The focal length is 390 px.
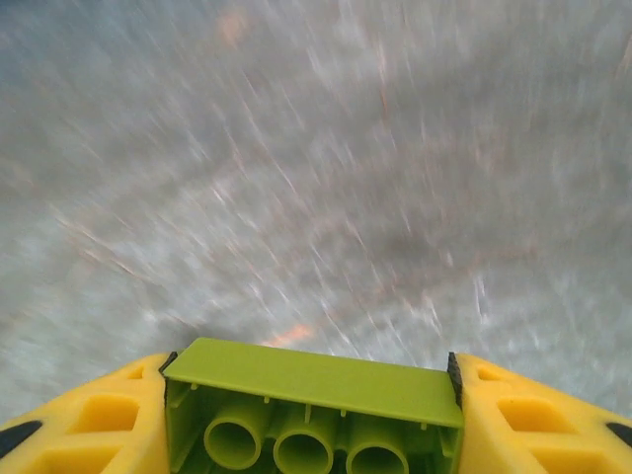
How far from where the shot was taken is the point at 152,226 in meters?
0.213

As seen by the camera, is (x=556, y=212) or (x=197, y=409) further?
(x=556, y=212)

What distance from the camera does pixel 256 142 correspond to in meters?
0.204

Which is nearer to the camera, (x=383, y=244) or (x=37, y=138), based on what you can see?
(x=383, y=244)

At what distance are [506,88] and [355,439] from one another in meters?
0.170

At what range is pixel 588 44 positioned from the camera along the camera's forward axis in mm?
174

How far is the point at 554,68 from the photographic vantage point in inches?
6.92

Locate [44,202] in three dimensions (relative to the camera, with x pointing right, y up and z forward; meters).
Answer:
(-0.165, 0.019, 0.229)

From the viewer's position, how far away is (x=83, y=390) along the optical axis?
7.1cm

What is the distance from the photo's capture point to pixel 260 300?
19.8cm

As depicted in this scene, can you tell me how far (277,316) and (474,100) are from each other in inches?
5.60

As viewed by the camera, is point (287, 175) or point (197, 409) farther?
point (287, 175)

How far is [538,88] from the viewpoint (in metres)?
0.177

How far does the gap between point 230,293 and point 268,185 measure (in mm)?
60

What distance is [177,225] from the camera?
0.210 m

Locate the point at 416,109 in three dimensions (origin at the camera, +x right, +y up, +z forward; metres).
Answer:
(0.047, 0.061, 0.188)

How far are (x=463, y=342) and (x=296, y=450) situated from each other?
117mm

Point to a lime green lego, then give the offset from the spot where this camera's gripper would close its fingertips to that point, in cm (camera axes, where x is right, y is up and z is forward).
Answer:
(314, 379), offset (-0.2, 0.3, -0.9)
